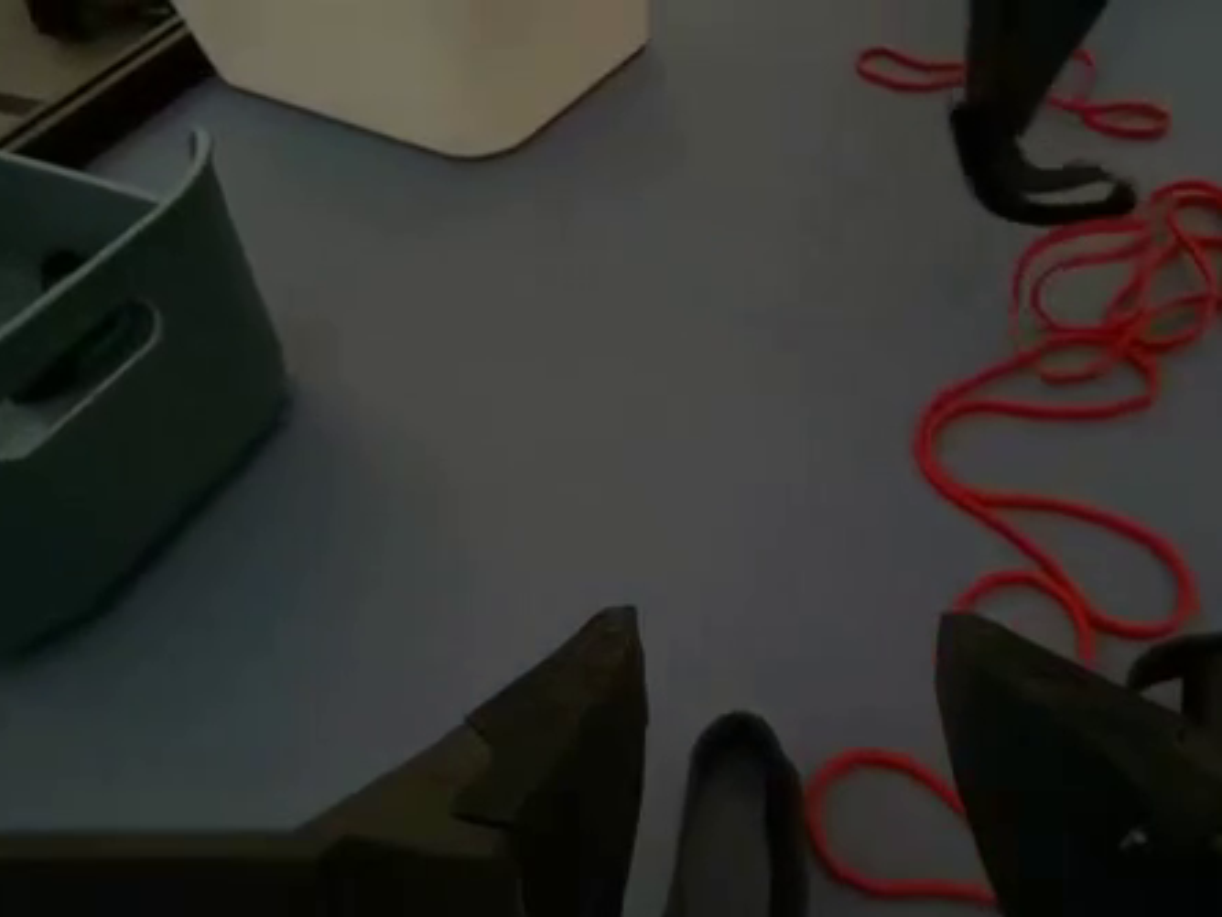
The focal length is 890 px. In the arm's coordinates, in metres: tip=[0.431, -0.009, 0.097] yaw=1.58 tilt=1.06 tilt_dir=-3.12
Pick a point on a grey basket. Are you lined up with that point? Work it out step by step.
Grey basket: pixel (56, 435)
Where the gripper would land if it went straight down: (786, 872)
Gap right in the picture ≈ -0.159 m
Gap up in the picture ≈ 0.083 m
Picture right, in the arm's axes = (cos(yaw), sin(yaw)) = (cos(1.58), sin(1.58)) = (-0.009, 1.000)
Picture up, in the arm's axes = (-sin(yaw), cos(yaw)) = (-1.000, -0.009)
Move = gap right * picture right + gap up * picture up = -0.159 * (-0.009, 1.000) + 0.083 * (-1.000, -0.009) = (-0.082, -0.160) m
Target = tip + move = (0.431, -0.009) + (-0.082, -0.160) = (0.349, -0.169) m
Length of the move = sqrt((-0.082)^2 + (-0.160)^2) = 0.180 m
Lined up (within 0.02 m)? 0.180 >= 0.02, so no
